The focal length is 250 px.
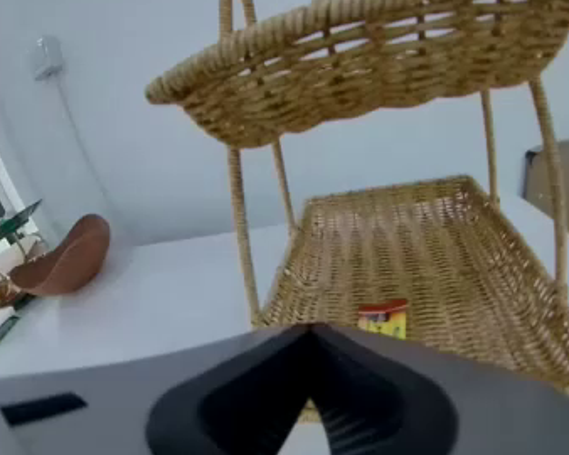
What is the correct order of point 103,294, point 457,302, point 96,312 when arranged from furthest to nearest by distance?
point 103,294, point 96,312, point 457,302

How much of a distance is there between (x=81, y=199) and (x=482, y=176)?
1.039m

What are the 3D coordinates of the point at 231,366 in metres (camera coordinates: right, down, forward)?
(-0.016, 0.040, 0.070)

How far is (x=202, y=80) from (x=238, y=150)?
0.076 metres

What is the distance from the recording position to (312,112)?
87 mm

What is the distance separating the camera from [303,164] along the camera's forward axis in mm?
504

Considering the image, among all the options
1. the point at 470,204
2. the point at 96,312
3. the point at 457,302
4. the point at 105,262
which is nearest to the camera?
the point at 457,302

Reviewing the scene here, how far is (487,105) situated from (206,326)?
35.4cm

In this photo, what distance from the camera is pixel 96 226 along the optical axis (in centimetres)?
53.1

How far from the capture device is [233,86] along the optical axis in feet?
0.240

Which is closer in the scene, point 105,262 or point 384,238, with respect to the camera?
point 384,238

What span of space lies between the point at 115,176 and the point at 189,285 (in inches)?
16.29

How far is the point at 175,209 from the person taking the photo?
608 millimetres

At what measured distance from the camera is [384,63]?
0.064 m

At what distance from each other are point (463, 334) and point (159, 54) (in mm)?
626

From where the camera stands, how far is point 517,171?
1.514 feet

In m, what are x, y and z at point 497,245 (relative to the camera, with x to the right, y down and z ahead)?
(0.197, 0.022, 0.192)

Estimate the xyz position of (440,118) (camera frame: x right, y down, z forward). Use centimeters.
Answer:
(30.5, -21.0, 41.5)

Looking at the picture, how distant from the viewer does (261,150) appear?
0.499 m

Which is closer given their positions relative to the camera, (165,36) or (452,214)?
(452,214)

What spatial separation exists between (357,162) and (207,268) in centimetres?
34.3

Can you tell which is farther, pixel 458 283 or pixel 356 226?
pixel 356 226

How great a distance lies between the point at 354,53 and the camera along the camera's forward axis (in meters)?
0.062
